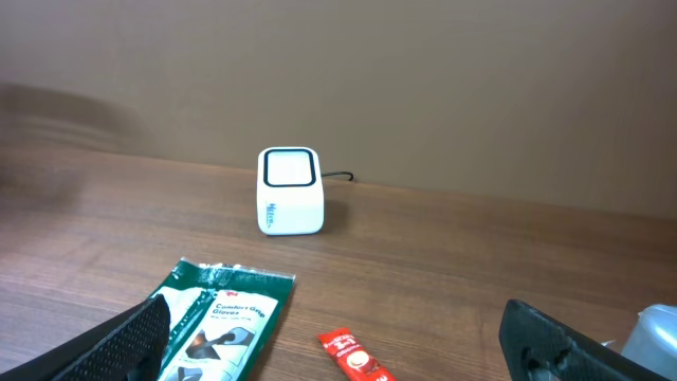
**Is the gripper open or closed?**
It is open.

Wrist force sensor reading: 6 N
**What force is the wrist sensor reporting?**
The wrist sensor is reporting 6 N.

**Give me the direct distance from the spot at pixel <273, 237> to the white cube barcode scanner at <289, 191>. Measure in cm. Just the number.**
6.8

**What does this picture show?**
A wooden table with a few items on it, including a white boxy device, a packet of gloves and a small red packet, seen from between two dark gripper fingers.

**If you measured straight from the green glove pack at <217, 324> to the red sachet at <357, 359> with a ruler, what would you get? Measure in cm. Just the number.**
12.6

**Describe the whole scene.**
A brown wood-grain table stands against a plain beige-grey wall, with a white device with a dark-framed window and a cable near the back. Closer to the camera are a green and white glove packet on the left, a red packet in the middle and part of a pale, rounded object at the right edge. Two black ridged gripper fingers reach in from the lower left and lower right.

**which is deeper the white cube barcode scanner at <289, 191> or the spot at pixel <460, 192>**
spot at pixel <460, 192>

